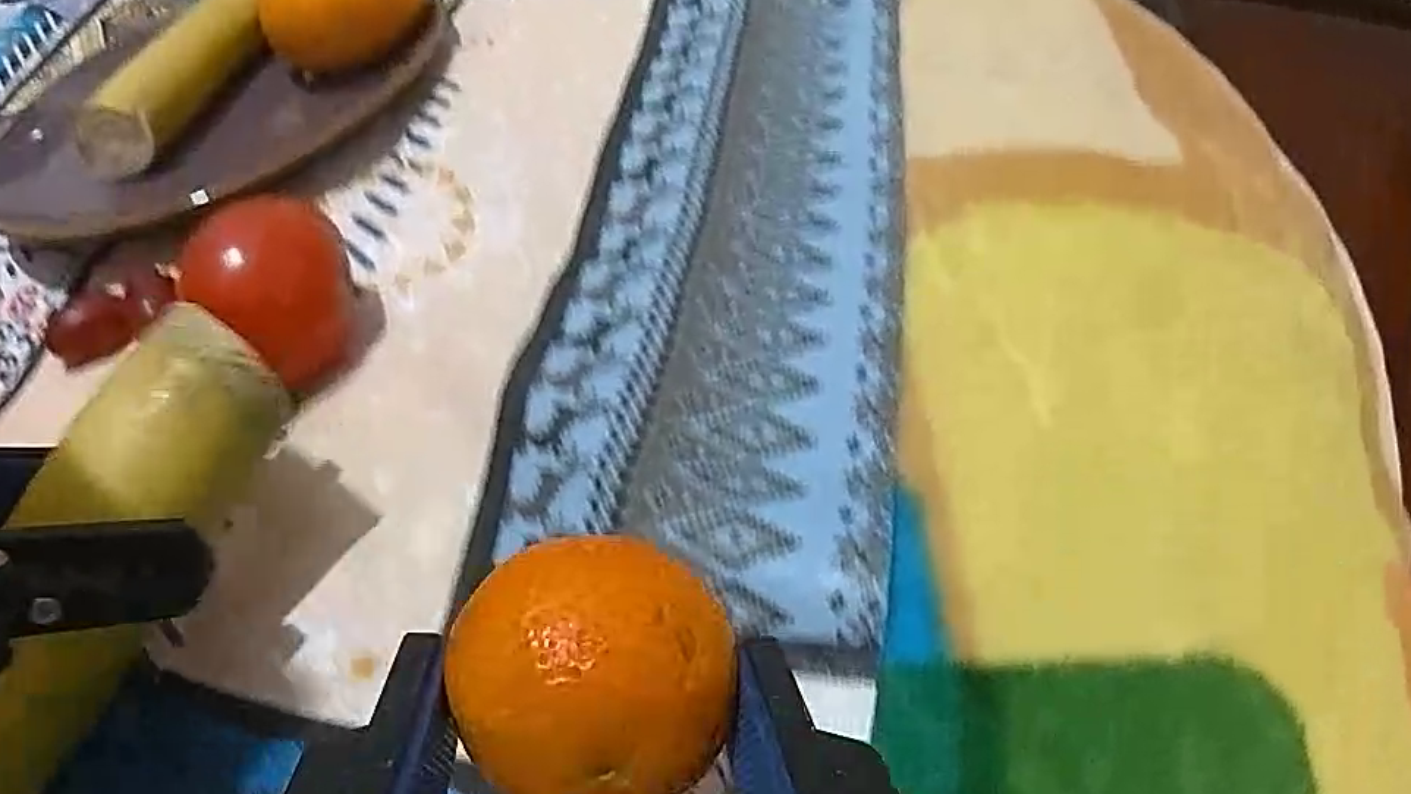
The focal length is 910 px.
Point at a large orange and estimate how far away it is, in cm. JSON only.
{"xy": [588, 655], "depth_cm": 10.5}
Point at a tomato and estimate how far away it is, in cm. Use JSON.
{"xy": [261, 264], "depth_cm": 20.4}
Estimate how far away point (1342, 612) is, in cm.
15.8
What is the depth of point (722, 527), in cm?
17.9
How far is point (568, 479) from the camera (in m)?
0.19
